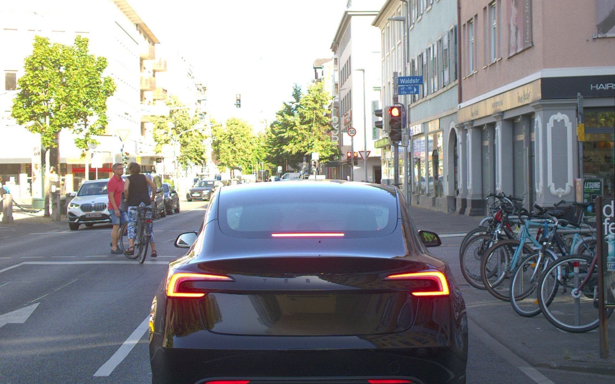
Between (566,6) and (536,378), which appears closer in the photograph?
(536,378)

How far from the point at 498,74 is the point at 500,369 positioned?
26770mm

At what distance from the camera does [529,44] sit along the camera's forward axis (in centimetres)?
2982

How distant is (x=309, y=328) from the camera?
18.6 feet

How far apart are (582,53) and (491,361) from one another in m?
19.5

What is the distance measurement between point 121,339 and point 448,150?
39690mm

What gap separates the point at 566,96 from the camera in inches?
1065

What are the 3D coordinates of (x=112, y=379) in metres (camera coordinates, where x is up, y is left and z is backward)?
(-1.41, 1.43, -8.14)

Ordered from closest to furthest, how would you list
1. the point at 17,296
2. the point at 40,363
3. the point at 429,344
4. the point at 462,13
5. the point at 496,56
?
the point at 429,344
the point at 40,363
the point at 17,296
the point at 496,56
the point at 462,13

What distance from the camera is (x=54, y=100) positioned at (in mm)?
43807

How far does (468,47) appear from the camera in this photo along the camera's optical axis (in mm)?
40256

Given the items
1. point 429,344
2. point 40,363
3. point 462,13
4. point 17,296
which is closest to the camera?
point 429,344

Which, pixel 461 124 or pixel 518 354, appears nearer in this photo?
pixel 518 354

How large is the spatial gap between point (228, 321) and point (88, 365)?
3.32 m

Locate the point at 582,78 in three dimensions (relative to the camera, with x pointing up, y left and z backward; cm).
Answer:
(267, -680, -2692)

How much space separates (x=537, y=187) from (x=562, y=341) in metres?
20.7

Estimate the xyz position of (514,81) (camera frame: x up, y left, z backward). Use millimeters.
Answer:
(3110, -6107, -32100)

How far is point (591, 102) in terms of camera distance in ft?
82.1

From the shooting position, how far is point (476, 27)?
38.5m

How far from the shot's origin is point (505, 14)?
34.0m

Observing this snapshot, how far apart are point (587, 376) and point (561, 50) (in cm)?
1994

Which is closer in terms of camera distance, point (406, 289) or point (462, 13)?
point (406, 289)

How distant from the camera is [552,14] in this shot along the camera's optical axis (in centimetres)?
2733
